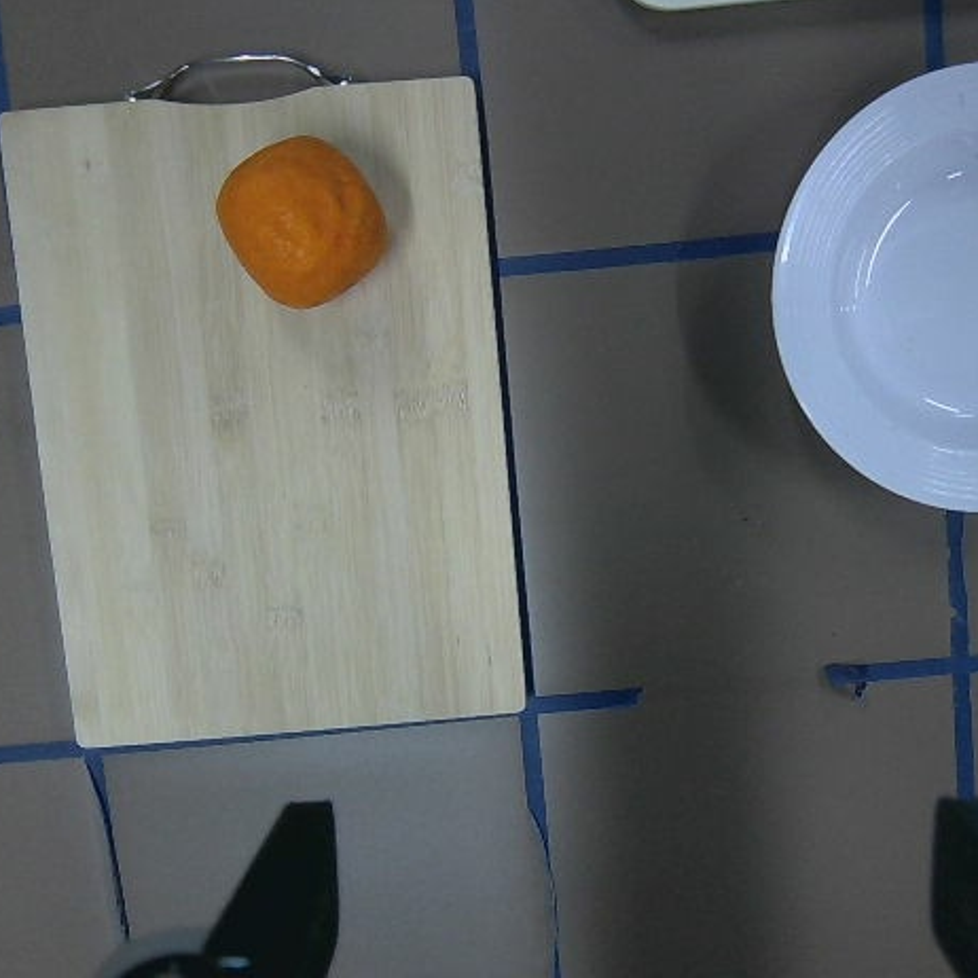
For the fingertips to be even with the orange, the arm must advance 0.28 m.
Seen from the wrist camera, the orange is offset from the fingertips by 0.12 m left.
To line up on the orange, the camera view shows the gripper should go up.
